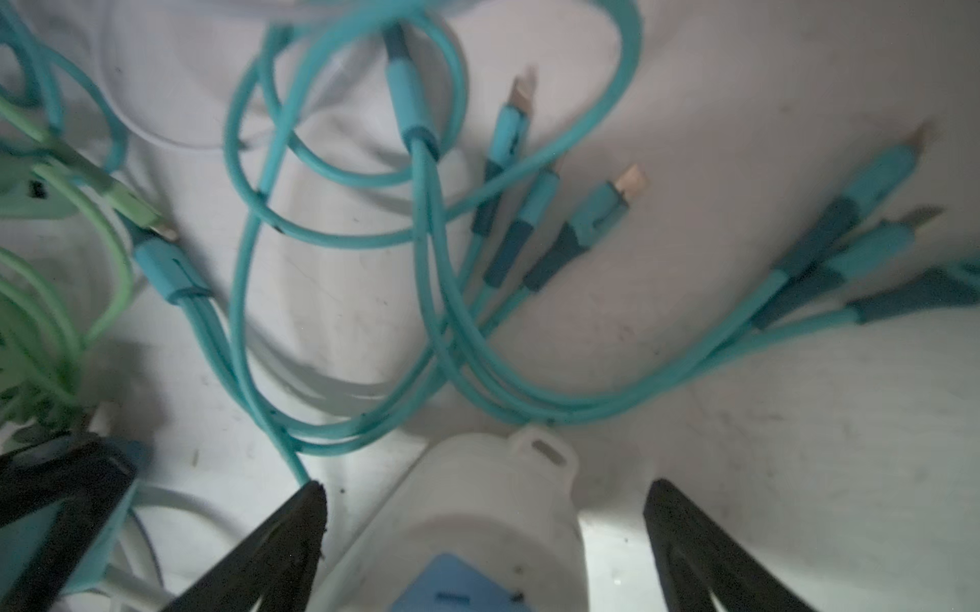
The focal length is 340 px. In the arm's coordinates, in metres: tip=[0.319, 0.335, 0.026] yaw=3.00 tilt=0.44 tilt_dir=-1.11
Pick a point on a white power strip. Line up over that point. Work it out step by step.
White power strip: pixel (478, 509)
Spot straight below the gripper: (484, 497)
Gap right in the picture ~ 0.003 m
Gap up in the picture ~ 0.007 m, after correcting for the viewing angle (in raw pixels, the point is below the landing spot)
Picture right, in the arm's axes = (cos(yaw), sin(yaw)) = (cos(3.00), sin(3.00)) = (-0.990, 0.141)
Picture up, in the arm's axes = (-sin(yaw), cos(yaw)) = (-0.141, -0.990)
Move = gap right * picture right + gap up * picture up = 0.003 * (-0.990, 0.141) + 0.007 * (-0.141, -0.990) = (-0.004, -0.007) m
New position = tip + move = (0.319, 0.335) + (-0.004, -0.007) = (0.315, 0.328) m
Length of the move = sqrt((-0.004)**2 + (-0.007)**2) = 0.008 m
Already lined up (within 0.02 m)? 0.008 < 0.02, so yes
